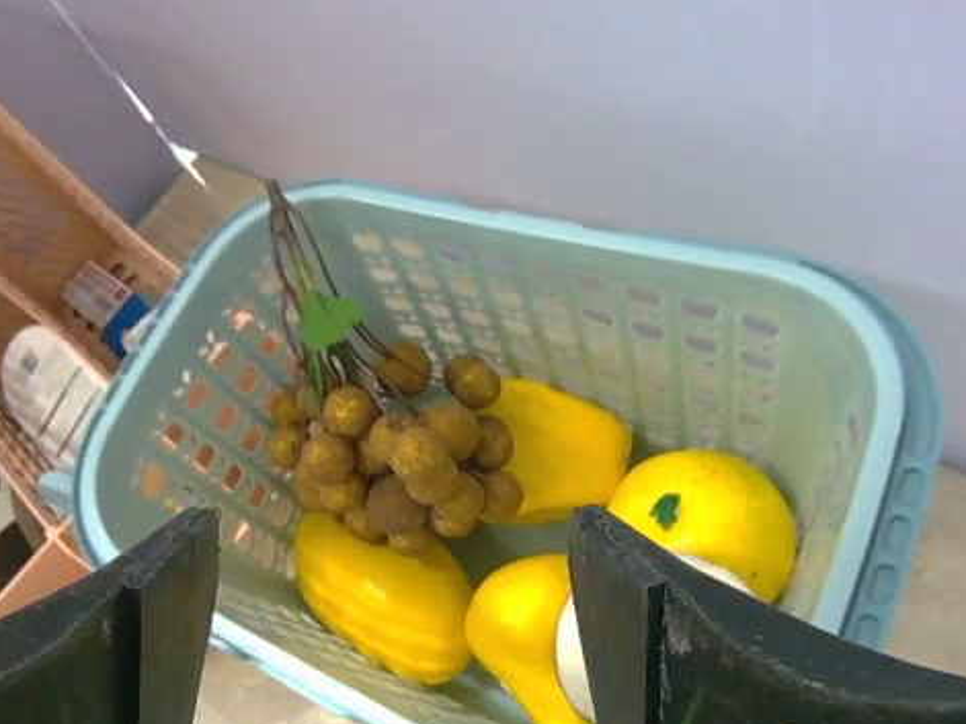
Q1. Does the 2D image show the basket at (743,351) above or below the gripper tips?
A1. Above

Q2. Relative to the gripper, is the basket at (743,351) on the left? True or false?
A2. False

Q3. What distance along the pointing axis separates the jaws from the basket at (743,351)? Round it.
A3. 14 cm

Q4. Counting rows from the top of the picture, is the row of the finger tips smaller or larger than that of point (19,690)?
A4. Smaller

